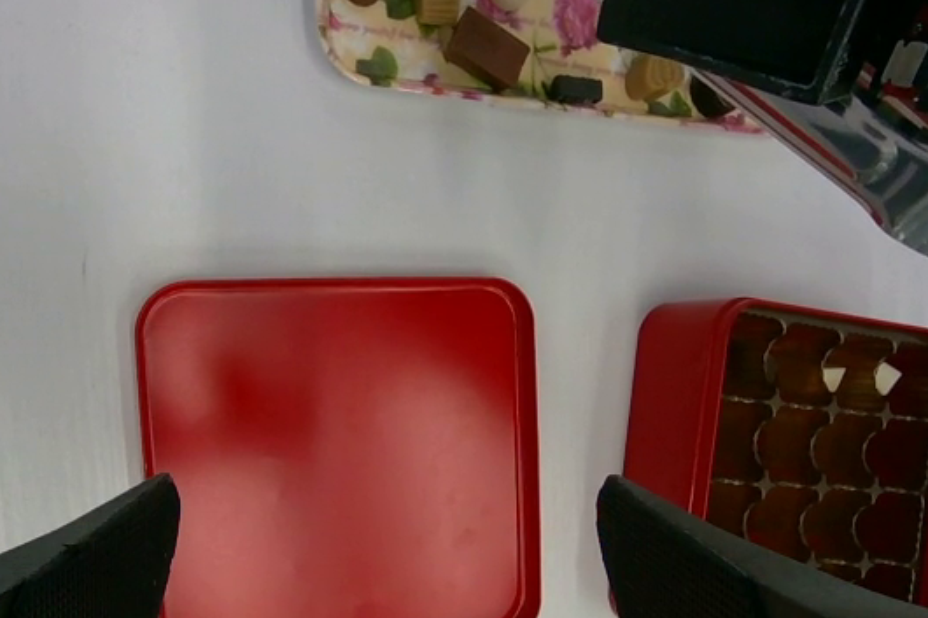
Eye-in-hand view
Question: Distance from the jaw tips to the red lid @ x=340, y=428 along the approach axis, in inches? Answer in JSON.
Answer: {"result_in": 4.6}

Question: How far away is the chocolate @ x=489, y=51 from the hand's fingertips, in inches? Answer in JSON.
Answer: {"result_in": 9.8}

Question: How much farther forward along the approach axis is the red box @ x=815, y=471 than the fingertips, in inches? Answer in JSON.
Answer: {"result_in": 5.1}

Question: The red box @ x=815, y=471, left of the hand or right of it? Answer in JSON.
Answer: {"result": "right"}

Question: is the red lid @ x=340, y=428 on the gripper's right side
Answer in JSON.
Answer: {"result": false}

